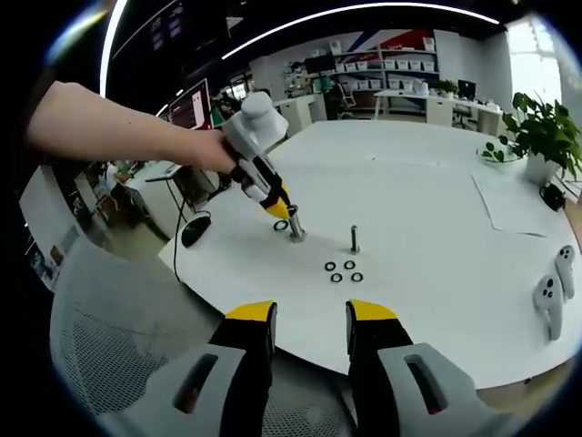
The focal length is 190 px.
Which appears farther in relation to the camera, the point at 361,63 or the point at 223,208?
the point at 361,63

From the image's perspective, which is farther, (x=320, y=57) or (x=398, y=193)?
(x=320, y=57)

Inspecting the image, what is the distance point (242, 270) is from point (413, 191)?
16.91 inches

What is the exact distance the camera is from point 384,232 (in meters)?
0.346

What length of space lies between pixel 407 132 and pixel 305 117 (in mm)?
3212

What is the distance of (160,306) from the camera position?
0.313m

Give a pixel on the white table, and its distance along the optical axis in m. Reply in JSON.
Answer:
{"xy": [427, 191], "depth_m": 0.405}

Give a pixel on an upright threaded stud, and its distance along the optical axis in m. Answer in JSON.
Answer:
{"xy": [296, 229], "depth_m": 0.365}

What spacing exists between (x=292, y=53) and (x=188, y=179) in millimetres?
4671

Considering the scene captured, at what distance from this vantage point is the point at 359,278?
28.7cm

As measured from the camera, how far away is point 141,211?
267.3 cm

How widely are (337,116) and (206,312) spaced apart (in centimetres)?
464.0

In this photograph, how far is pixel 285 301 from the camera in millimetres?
284

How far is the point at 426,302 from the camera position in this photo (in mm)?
221

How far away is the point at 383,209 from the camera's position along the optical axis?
0.395 m

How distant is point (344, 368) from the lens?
0.185 metres

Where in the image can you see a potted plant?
[536,132]

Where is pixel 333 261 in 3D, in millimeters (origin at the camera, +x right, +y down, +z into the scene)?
(50, 74, 323)

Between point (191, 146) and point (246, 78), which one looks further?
point (246, 78)

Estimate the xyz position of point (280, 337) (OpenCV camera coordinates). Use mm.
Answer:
(-34, 171, 238)
